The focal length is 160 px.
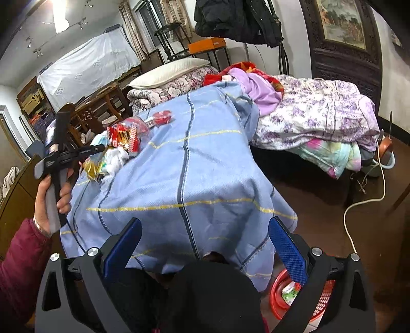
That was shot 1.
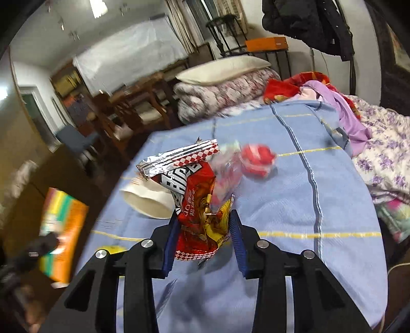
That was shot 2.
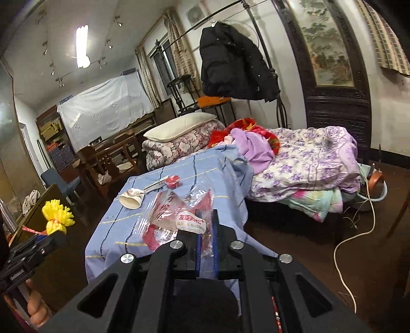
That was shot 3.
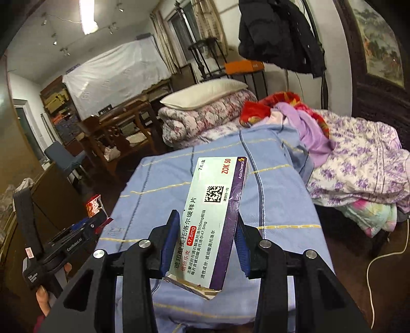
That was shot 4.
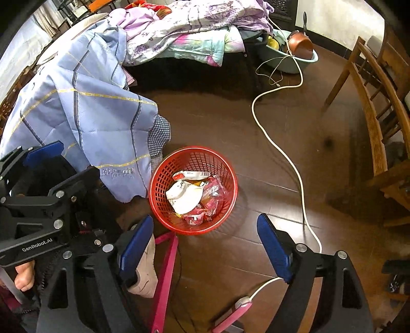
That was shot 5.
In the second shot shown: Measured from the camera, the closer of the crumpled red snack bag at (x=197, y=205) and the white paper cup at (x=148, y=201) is the crumpled red snack bag.
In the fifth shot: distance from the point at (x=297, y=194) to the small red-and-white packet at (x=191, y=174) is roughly thirty-six centimetres
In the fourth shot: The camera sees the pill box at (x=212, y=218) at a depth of ten centimetres.
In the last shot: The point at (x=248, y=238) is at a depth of forty-six centimetres.
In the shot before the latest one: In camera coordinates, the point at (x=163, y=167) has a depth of fifty centimetres.
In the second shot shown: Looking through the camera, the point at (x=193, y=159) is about ten centimetres away.
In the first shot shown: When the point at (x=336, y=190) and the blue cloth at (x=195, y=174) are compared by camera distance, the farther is the point at (x=336, y=190).
